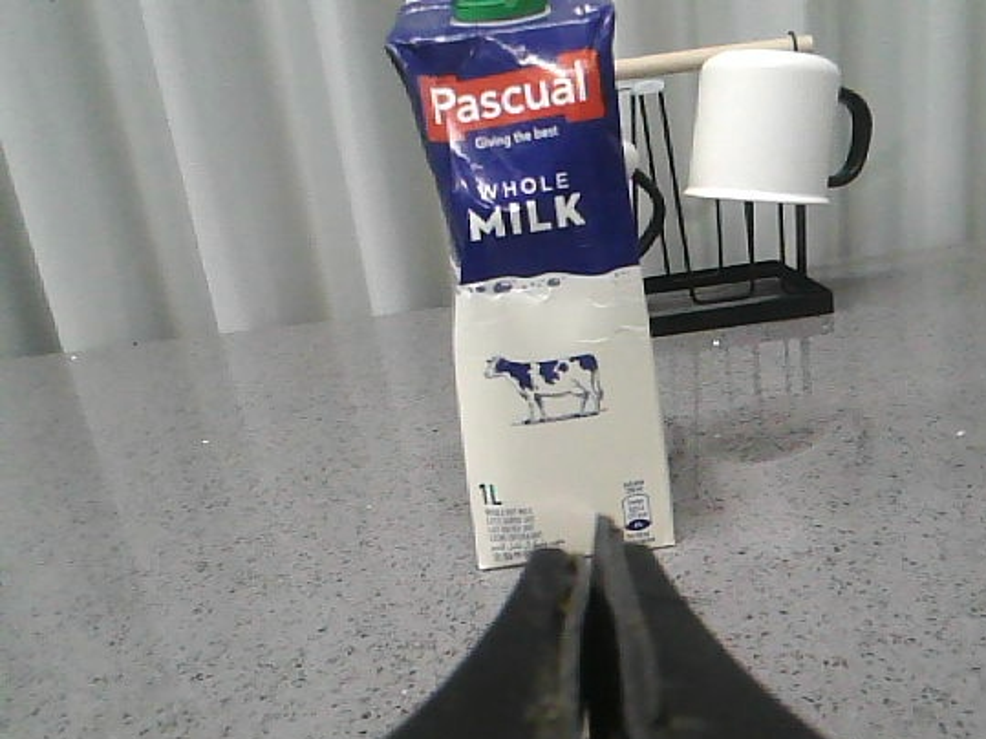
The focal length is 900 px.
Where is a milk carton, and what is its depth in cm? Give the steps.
Pixel: (509, 77)
Edge pixels: (457, 283), (636, 261)
Size in pixels = sqrt((636 - 457)**2 + (283 - 261)**2) = 180 px
True size ~ 5.9 cm
Depth = focal length * true size / size in pixels = 900 * 5.9 / 180 = 29.5 cm
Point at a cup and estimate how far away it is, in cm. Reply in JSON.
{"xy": [761, 145], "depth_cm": 54.6}
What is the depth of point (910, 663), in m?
0.26
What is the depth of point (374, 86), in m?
0.71
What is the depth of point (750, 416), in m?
0.46
